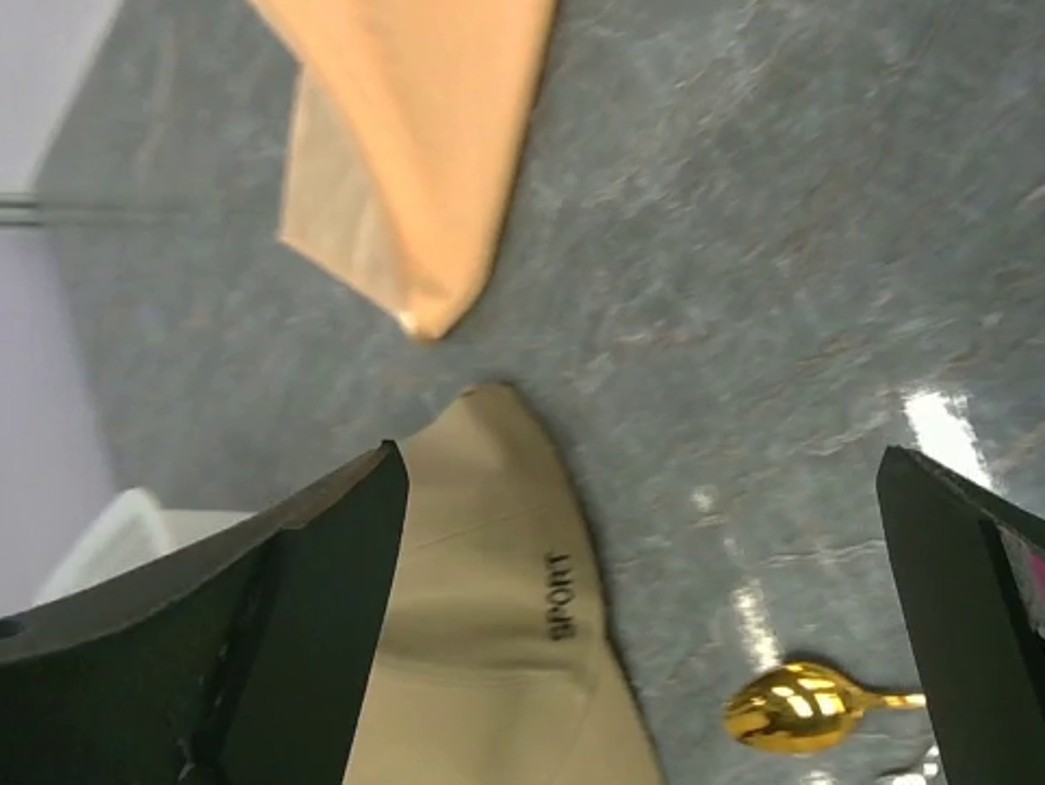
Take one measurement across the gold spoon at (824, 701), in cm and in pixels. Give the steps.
Physical span ≈ 3.0 cm
Endpoints: (824, 666), (824, 747)
Span in pixels = 747 − 666 = 81 px
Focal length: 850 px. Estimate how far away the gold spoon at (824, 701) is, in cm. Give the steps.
Depth = focal length × physical span ÷ span in pixels = 850 × 3.0 ÷ 81 = 31.5 cm
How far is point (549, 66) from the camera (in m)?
0.391
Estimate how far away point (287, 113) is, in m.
0.534
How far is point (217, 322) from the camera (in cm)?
62.3
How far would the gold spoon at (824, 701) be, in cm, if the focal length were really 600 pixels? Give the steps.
Depth = focal length × physical span ÷ span in pixels = 600 × 3.0 ÷ 81 = 22.2 cm
